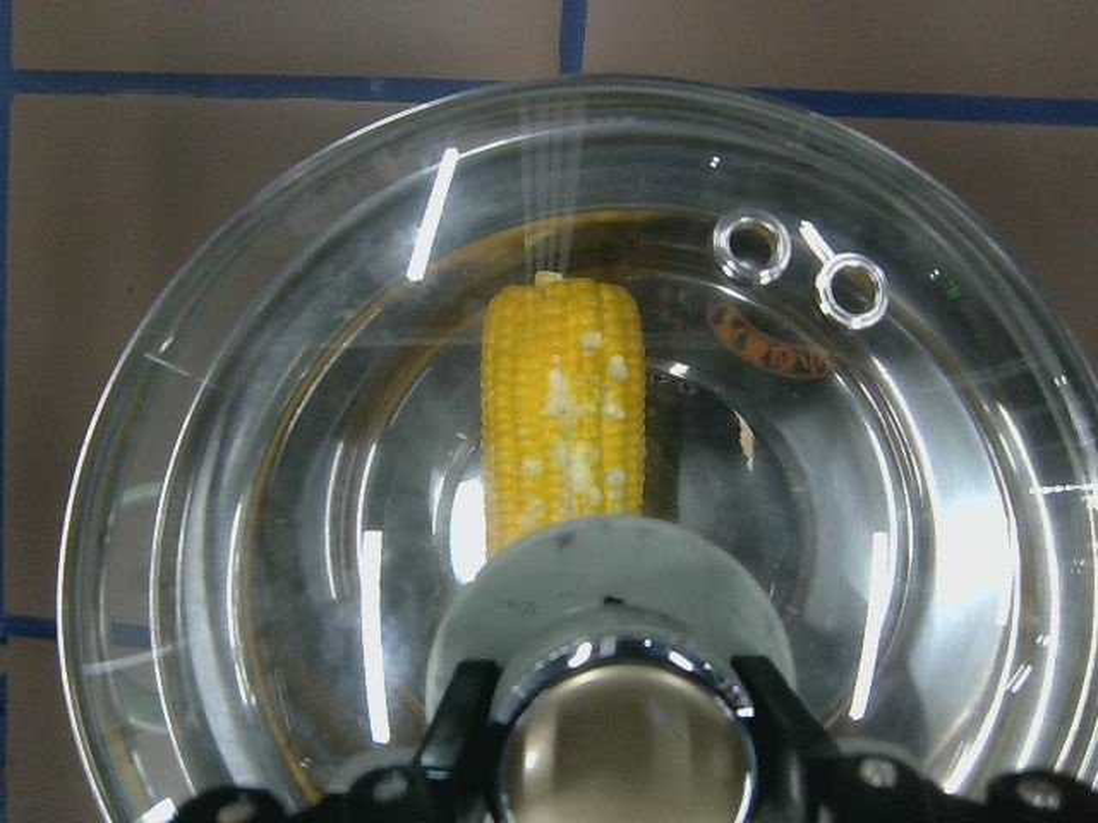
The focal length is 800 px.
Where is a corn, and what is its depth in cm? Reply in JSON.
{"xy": [561, 360], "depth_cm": 23.1}
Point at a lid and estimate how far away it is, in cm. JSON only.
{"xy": [870, 420], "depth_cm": 25.2}
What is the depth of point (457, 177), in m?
0.198
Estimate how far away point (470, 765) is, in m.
0.119
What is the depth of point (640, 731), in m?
0.124
